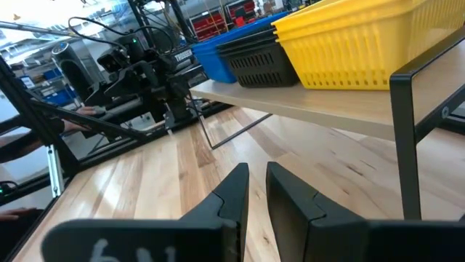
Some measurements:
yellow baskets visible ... Y.
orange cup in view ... N.
